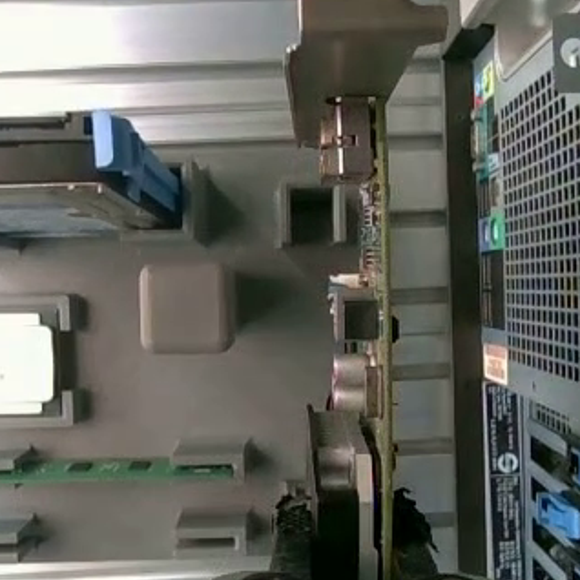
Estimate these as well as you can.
**Question:** Give your best guess for how wide the grey block near column 188, row 298 is. (Unit: cm) Digits only.
**Answer:** 2.9

**Question:** In this picture, how far from the camera is the grey block near column 188, row 298? (Unit: cm) Digits only.
**Answer:** 22.8

